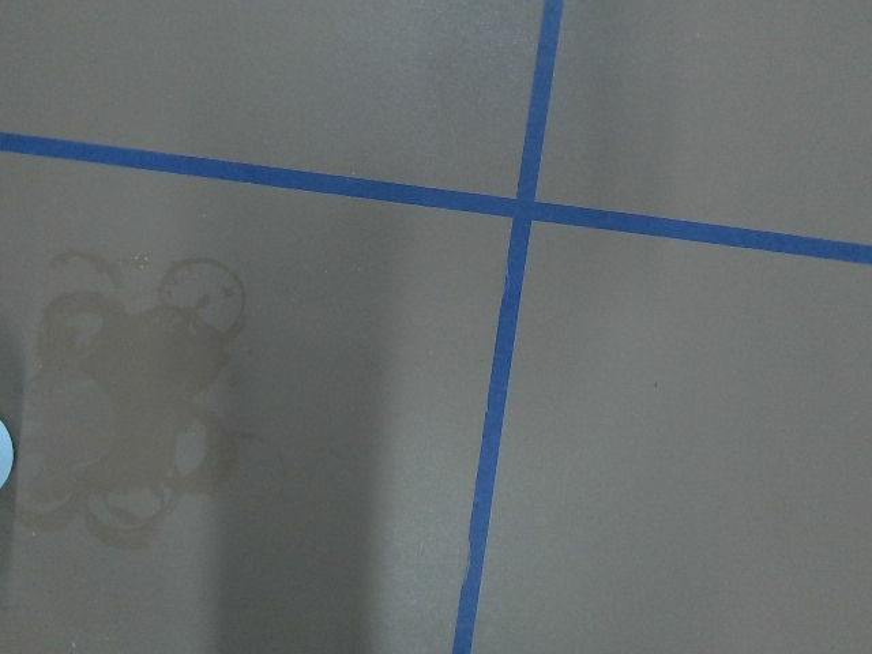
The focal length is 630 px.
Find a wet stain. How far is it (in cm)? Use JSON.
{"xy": [126, 439], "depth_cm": 34.2}
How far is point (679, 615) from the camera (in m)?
0.343
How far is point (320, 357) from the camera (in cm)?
34.0
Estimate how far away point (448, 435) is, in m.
0.341
